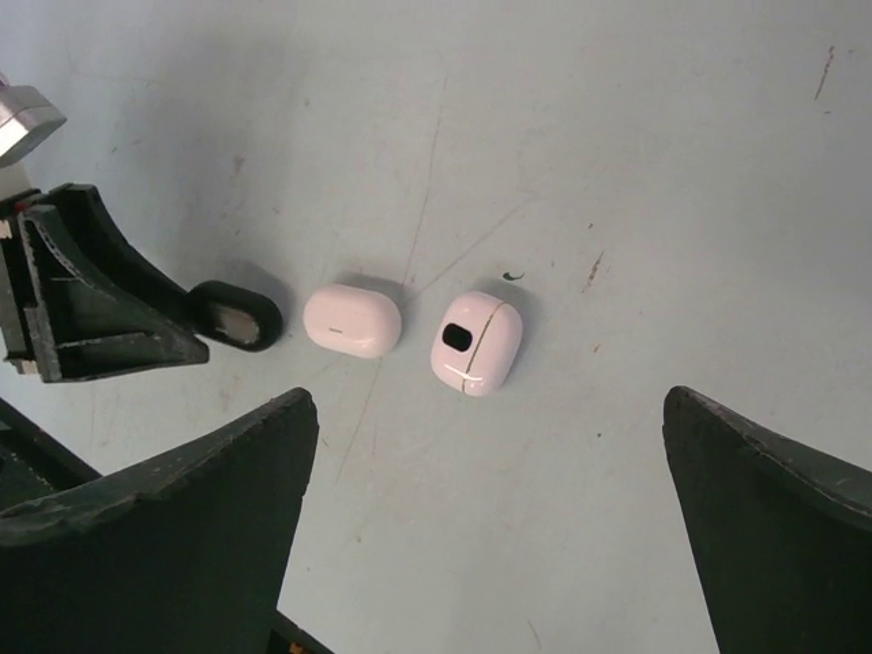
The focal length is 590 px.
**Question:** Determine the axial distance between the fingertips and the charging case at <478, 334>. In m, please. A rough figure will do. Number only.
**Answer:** 0.11

